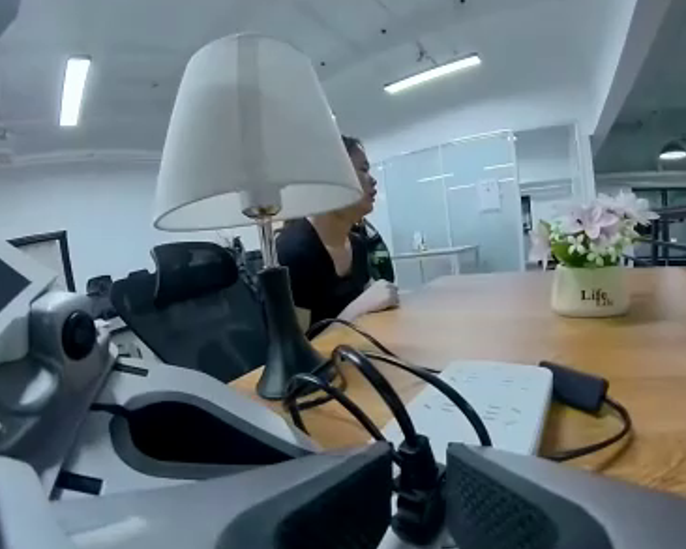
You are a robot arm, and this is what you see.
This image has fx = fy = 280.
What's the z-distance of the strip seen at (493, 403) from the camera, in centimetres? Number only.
15.7
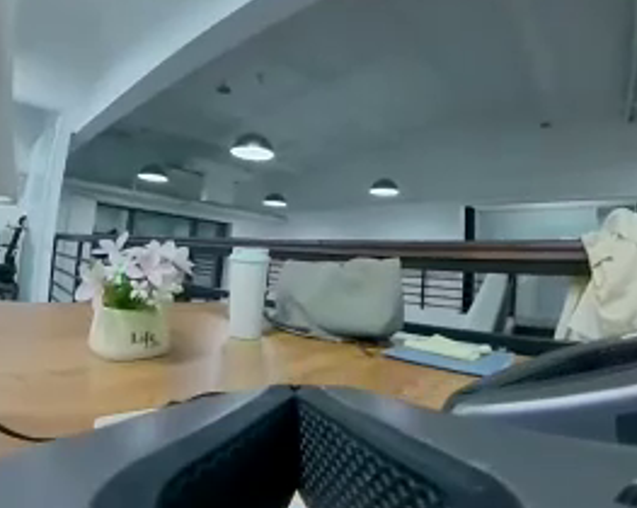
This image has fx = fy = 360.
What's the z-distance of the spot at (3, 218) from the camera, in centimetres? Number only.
379.2
